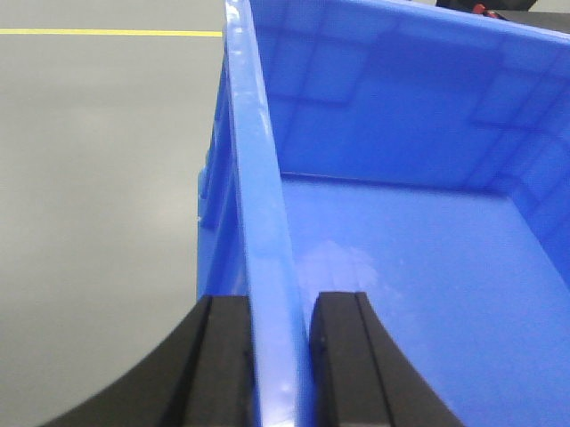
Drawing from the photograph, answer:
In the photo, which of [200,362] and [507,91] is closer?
[200,362]

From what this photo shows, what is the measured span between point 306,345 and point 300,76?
0.779 feet

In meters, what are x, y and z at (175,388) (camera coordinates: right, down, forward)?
(-0.017, 0.033, 0.073)

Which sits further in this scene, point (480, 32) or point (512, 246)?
point (512, 246)

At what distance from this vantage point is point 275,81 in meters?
0.31

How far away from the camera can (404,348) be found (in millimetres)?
355

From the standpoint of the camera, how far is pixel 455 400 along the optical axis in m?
0.30

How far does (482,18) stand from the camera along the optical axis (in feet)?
1.09

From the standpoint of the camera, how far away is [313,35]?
0.29m

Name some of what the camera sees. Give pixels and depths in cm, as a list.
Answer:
- blue bin [419, 294]: 33.9 cm

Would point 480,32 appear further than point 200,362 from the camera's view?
Yes

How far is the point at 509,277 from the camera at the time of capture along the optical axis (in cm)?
37.7

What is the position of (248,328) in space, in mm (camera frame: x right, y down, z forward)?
(-6, 32, 102)

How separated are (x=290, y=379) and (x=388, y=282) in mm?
254

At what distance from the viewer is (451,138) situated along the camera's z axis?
1.251 ft

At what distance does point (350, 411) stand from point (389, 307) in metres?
0.27

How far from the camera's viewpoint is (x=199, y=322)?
97mm

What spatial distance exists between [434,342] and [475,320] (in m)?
0.05
